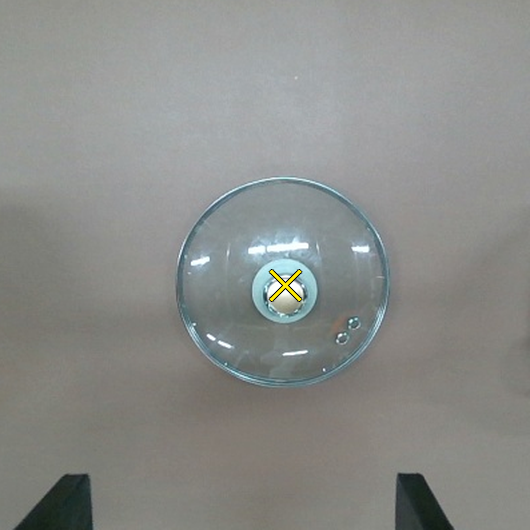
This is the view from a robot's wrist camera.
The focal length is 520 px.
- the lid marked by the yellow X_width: 24 cm
